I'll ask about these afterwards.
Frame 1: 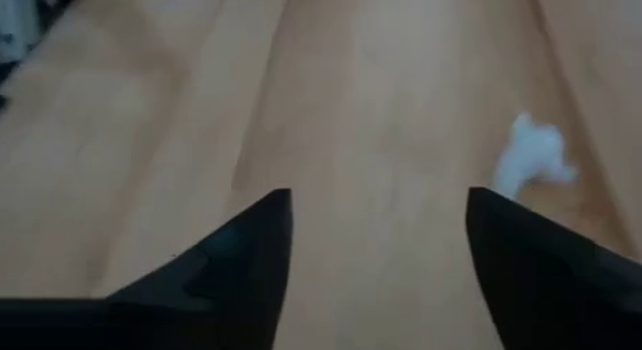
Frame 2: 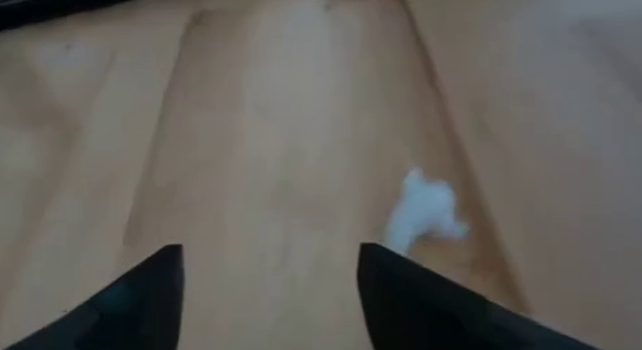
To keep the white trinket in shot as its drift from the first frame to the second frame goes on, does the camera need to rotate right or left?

Left

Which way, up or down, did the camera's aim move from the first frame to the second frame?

Up

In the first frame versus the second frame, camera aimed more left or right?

Left

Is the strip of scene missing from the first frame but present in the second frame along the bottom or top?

Top

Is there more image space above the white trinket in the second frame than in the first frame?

Yes

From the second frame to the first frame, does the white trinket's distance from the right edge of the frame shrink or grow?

Shrink

